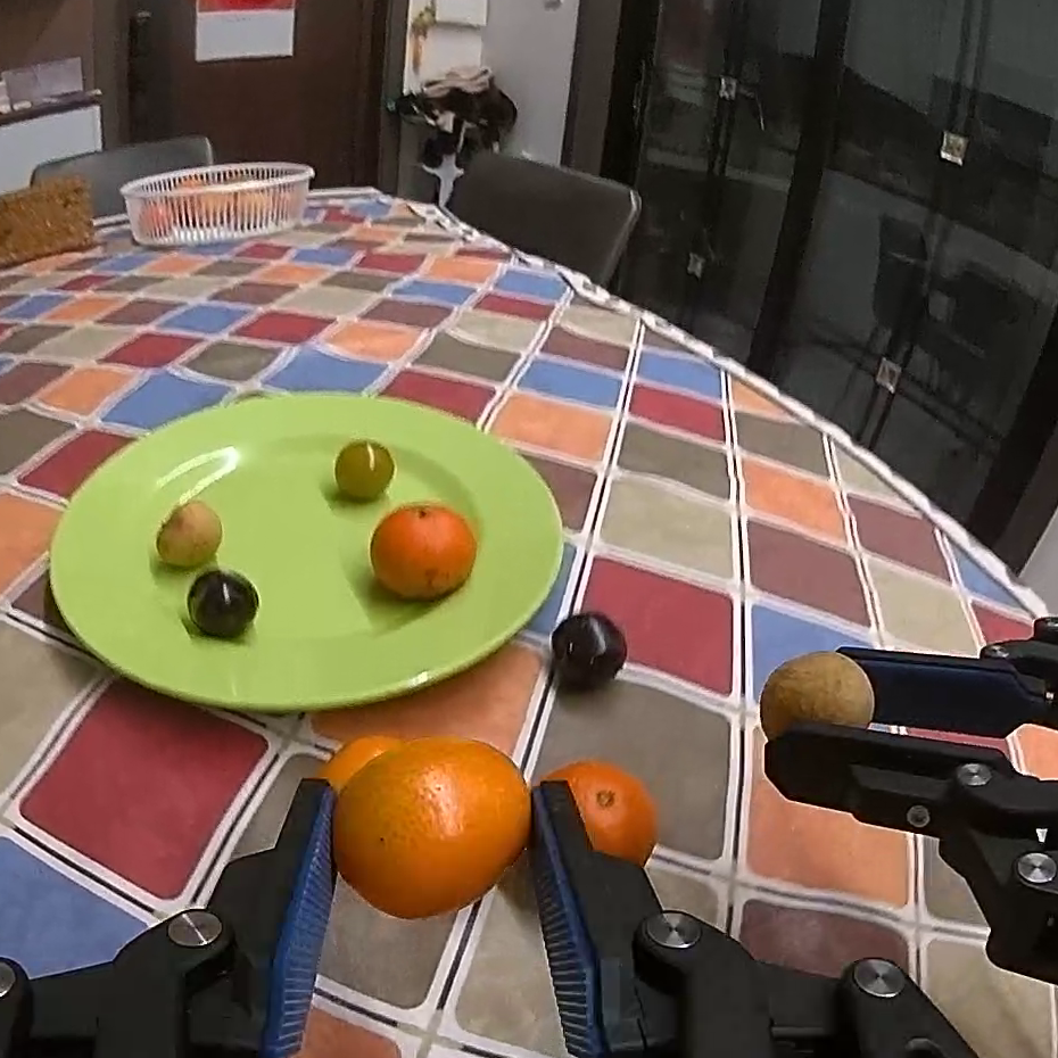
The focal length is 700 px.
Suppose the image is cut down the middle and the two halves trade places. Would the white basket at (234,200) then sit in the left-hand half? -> no
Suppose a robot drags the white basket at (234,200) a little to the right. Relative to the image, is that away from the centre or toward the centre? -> toward the centre
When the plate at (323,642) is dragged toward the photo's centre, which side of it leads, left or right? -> right
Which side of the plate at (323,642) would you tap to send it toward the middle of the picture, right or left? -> left
